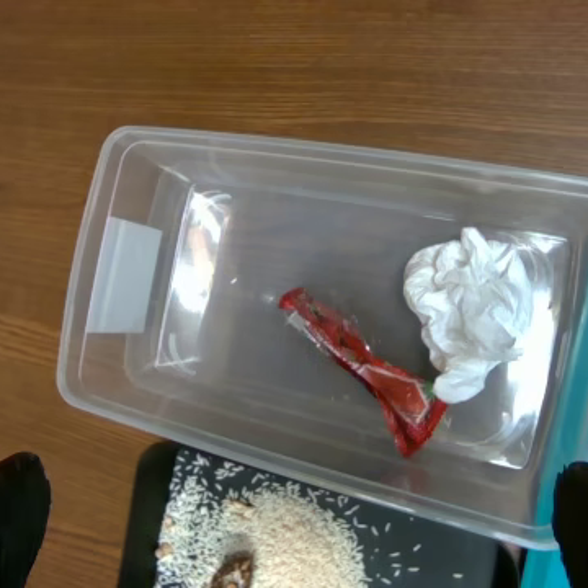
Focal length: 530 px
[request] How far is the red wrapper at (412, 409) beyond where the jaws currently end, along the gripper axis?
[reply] 8.5 in
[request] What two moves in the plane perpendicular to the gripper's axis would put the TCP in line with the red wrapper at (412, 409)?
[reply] right 2.9 in, down 6.0 in
